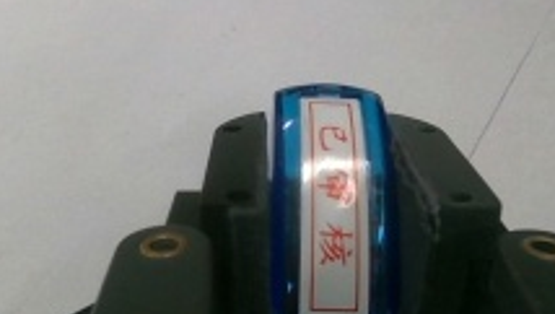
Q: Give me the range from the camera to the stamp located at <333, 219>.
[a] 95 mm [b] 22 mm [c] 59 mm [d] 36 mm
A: a
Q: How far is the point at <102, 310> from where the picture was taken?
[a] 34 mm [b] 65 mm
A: b
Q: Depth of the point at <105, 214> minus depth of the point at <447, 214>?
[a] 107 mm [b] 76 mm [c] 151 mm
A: b
